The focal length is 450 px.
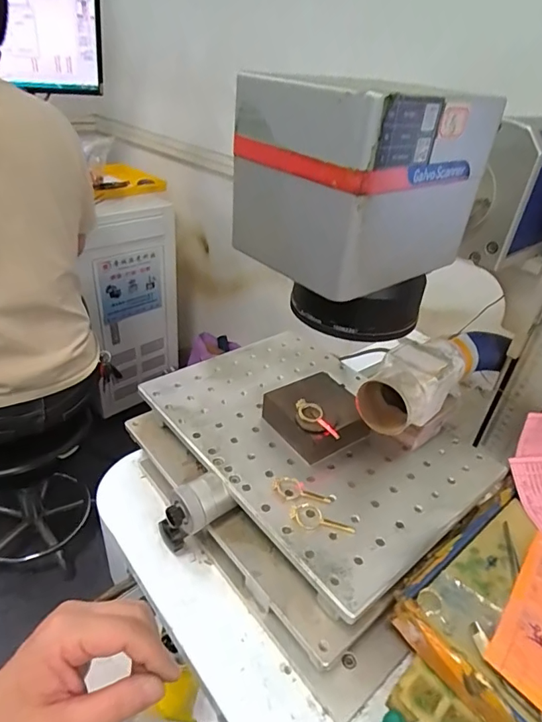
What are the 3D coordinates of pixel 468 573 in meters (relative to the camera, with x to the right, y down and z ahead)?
(0.159, 0.171, 0.364)

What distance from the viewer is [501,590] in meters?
0.354

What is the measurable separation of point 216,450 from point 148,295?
1108mm

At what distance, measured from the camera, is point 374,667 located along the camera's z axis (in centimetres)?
34.7

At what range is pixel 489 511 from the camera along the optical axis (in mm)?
413

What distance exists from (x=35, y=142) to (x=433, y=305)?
82.4cm

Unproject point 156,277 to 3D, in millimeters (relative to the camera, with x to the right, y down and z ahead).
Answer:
(-355, -258, 1409)

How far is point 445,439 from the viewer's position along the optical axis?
0.442 m

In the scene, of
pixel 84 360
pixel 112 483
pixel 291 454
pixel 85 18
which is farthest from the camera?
pixel 85 18

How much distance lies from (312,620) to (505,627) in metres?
0.133

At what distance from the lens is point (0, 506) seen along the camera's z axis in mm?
1178

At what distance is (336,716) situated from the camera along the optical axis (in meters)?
0.323

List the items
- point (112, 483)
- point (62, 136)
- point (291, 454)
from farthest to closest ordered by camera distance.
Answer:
1. point (62, 136)
2. point (112, 483)
3. point (291, 454)

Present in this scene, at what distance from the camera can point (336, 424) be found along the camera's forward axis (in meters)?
0.398

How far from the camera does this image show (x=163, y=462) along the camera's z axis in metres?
0.450

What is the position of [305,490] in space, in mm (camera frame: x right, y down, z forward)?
(29, 107, 373)

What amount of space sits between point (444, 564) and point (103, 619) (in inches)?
10.20

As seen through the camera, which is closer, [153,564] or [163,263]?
[153,564]

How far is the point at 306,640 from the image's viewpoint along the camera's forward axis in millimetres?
316

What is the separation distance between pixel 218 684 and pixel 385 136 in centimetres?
37.2

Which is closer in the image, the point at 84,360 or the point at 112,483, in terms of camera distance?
the point at 112,483

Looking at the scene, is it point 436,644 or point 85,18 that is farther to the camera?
point 85,18

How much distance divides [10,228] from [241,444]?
0.706 metres
